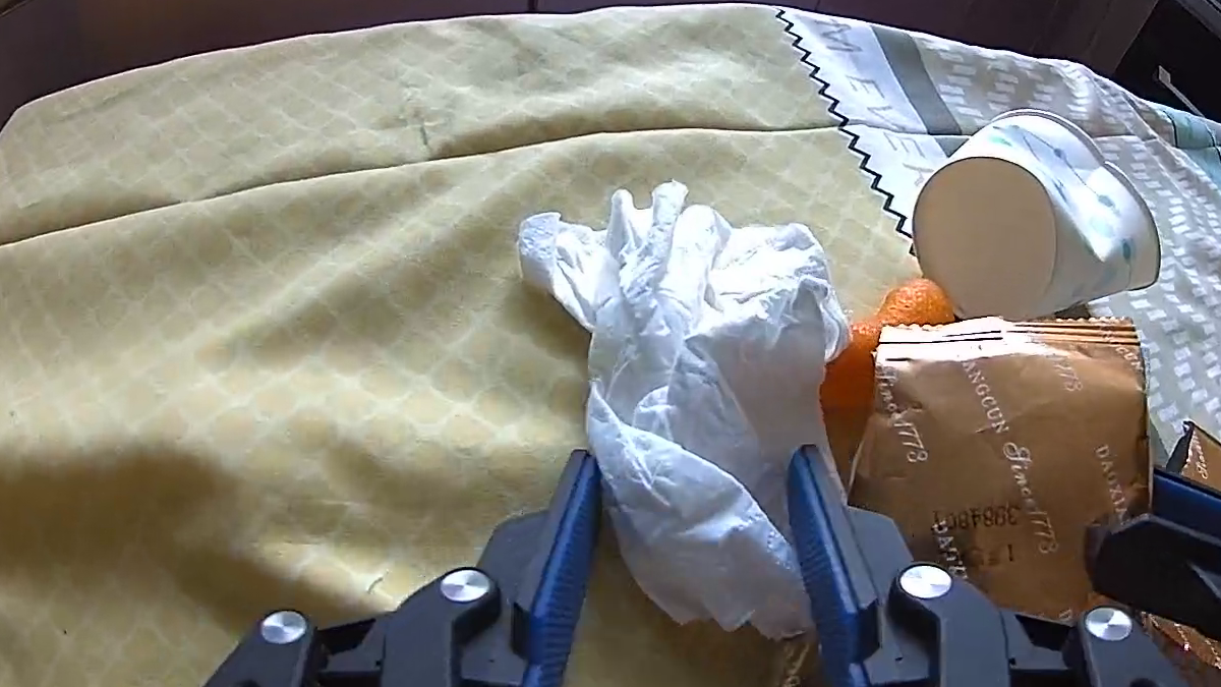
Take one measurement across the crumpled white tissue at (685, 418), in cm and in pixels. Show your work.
Physical size ≈ 4.6 cm
Edge pixels: (592, 451), (825, 369)
Apparent size = √((825 − 592)² + (451 − 369)²) = 247 px
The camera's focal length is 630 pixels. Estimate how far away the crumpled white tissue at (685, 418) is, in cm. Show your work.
Depth = focal length × physical size / apparent size = 630 × 4.6 / 247 = 11.7 cm
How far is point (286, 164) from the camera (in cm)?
15.5
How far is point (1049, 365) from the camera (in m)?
0.104
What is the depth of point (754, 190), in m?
0.193
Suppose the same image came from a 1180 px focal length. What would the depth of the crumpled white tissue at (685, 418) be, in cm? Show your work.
Depth = focal length × physical size / apparent size = 1180 × 4.6 / 247 = 22.0 cm
